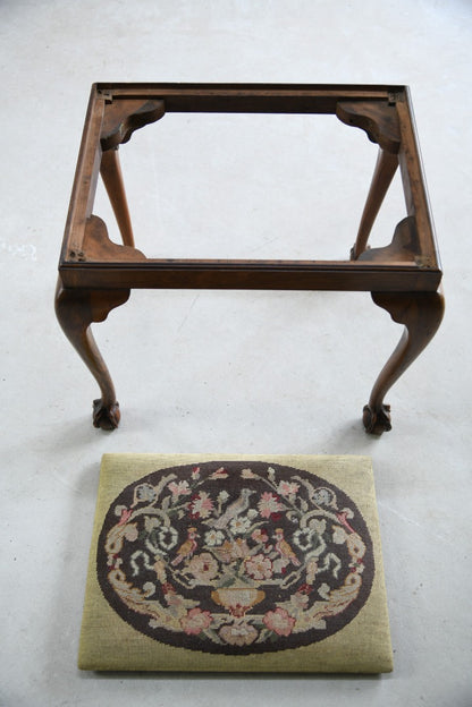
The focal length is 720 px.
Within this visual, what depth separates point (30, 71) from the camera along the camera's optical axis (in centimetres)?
243

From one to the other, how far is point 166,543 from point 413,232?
77 centimetres

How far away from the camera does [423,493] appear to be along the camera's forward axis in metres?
1.56

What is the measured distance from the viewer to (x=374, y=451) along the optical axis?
5.32 feet

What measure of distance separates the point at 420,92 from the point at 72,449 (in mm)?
1659

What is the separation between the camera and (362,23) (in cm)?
262

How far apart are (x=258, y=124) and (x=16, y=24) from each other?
101cm

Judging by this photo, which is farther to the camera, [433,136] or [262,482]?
[433,136]

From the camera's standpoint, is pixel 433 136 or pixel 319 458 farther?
pixel 433 136

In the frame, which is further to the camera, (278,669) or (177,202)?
(177,202)

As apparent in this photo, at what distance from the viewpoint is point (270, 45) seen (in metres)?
2.53

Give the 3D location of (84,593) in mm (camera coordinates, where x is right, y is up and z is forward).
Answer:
(-297, -470, 1414)

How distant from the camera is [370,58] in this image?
250 centimetres

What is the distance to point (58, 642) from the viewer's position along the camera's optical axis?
136cm

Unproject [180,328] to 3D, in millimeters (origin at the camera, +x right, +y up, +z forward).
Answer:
(-139, 64, 1819)

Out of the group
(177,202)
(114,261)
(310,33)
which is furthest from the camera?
(310,33)

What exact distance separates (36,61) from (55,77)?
0.37 ft

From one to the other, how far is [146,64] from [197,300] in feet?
3.39

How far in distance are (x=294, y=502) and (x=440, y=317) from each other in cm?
49

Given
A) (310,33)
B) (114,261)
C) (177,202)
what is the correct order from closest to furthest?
(114,261), (177,202), (310,33)

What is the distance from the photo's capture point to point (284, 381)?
1732mm

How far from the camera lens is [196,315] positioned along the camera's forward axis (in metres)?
1.85

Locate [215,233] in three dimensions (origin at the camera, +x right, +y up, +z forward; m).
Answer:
(-0.06, 0.33, 2.01)
